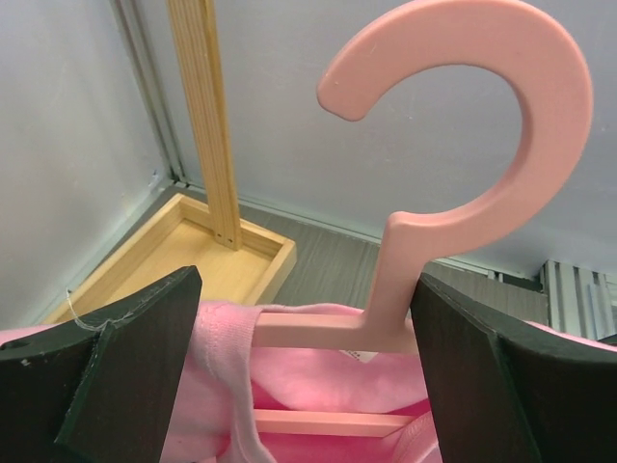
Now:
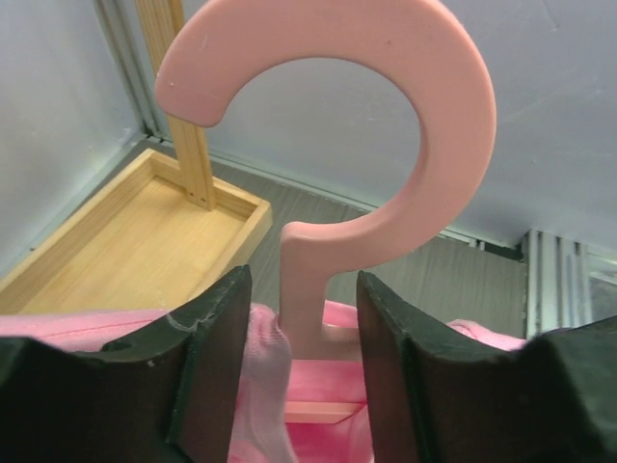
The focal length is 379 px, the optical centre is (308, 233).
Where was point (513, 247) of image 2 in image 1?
[531, 278]
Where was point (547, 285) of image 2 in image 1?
[569, 315]
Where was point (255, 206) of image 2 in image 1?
[281, 245]
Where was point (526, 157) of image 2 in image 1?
hidden
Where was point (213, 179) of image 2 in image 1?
[240, 220]
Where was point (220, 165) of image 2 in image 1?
[244, 207]
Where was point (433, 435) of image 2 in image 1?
on the gripper
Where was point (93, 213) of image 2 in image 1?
[127, 255]
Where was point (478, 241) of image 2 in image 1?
[497, 273]
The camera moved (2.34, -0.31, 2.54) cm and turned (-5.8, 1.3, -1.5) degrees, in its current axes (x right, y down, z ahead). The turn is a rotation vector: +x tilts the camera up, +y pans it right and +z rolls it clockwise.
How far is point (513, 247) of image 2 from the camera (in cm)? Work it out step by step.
In image 1: (531, 278)
Lens distortion: small
Without the rotation = (531, 278) rotated by (5.8, -1.3, 1.5) degrees = (517, 245)
Disparity in x = 517 - 513 = 4 px, too small to triangulate
Depth ~ 64.5 cm
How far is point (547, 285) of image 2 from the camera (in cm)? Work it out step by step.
In image 1: (569, 315)
Lens distortion: small
Without the rotation = (569, 315) rotated by (5.8, -1.3, 1.5) degrees = (551, 281)
Disparity in x = 551 - 547 = 4 px, too small to triangulate
Depth ~ 56.5 cm
